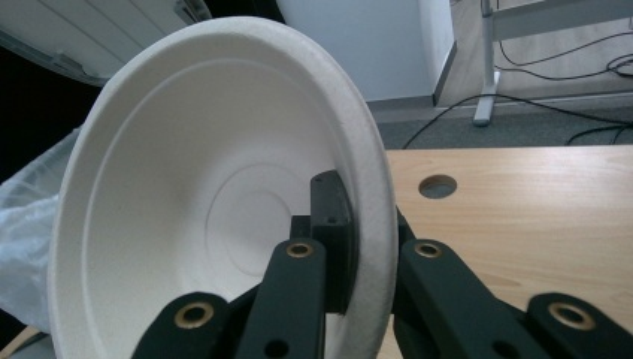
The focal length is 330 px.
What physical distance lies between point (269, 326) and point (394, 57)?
1.81m

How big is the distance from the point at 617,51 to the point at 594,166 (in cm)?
170.9

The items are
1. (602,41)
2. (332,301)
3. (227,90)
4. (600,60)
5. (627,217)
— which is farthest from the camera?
(602,41)

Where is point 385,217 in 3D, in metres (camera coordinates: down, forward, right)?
(0.009, 0.078, 0.017)

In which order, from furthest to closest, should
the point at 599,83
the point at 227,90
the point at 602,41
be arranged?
the point at 602,41
the point at 599,83
the point at 227,90

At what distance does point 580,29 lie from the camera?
1.80m

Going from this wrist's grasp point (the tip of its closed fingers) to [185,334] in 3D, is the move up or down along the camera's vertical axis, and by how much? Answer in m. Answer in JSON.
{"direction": "down", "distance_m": 0.018}

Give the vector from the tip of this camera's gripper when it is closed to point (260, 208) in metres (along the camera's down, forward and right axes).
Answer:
(0.009, 0.062, -0.039)

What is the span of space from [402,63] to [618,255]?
1.57 metres

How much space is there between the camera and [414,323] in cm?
6.9

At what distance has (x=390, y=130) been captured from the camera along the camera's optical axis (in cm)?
171.4

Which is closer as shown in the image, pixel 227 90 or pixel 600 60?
pixel 227 90

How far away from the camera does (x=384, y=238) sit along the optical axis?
7.7 centimetres

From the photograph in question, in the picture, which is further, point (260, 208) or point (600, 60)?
point (600, 60)

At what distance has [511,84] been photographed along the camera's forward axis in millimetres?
1629

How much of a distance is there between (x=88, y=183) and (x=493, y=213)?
38.1 centimetres

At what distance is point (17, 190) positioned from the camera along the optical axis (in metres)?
0.27

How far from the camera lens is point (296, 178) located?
165mm

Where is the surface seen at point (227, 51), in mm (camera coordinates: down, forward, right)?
(-52, 132, -36)

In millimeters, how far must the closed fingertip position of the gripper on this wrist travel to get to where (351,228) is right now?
33

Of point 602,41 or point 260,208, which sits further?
point 602,41

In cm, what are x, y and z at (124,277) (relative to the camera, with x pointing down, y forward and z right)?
(5.2, 17.1, -10.1)

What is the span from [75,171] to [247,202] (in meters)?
0.09

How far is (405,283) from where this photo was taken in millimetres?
69

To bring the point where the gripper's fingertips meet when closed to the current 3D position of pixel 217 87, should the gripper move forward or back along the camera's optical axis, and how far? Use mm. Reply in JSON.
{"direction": "forward", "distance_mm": 49}

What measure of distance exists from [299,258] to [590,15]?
1.83m

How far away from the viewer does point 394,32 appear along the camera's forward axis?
1.60 meters
